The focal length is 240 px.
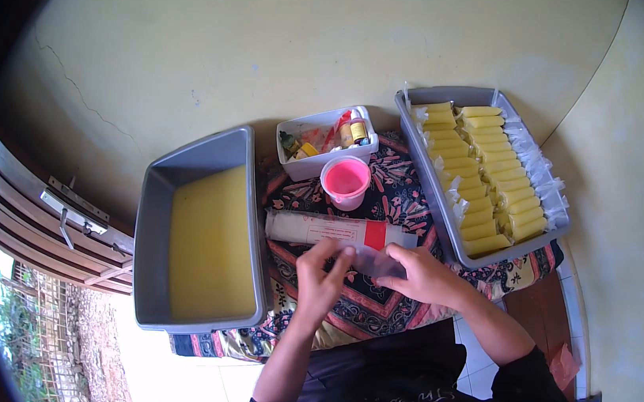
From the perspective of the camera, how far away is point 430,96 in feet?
1.539

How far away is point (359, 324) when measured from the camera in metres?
0.395

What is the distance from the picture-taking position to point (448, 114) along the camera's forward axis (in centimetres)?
47.4

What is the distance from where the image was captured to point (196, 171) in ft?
1.682

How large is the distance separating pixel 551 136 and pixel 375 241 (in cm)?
95.6

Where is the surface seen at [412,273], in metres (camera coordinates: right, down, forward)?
(0.123, 0.099, 0.305)

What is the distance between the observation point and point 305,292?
12.24 inches

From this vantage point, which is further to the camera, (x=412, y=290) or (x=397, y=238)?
(x=397, y=238)

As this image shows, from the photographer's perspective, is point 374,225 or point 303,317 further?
point 374,225

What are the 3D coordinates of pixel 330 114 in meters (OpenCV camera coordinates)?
(0.016, -0.187, 0.504)

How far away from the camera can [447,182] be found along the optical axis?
1.263 feet

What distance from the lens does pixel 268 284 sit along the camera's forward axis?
443 mm

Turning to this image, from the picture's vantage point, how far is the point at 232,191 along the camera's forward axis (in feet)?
1.736

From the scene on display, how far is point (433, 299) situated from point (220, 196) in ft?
1.579

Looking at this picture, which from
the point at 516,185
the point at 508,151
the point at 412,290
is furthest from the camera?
the point at 508,151

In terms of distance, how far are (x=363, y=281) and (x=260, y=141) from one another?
0.395 m

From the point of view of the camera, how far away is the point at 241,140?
0.483 m

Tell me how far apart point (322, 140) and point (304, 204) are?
0.163 meters

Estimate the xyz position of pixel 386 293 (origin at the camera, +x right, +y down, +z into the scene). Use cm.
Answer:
(11.8, 17.1, 41.5)

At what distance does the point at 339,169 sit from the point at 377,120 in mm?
197

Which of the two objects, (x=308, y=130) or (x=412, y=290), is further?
(x=308, y=130)

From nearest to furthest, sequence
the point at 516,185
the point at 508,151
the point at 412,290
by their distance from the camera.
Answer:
the point at 412,290
the point at 516,185
the point at 508,151

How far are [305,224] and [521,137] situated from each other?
0.526 metres
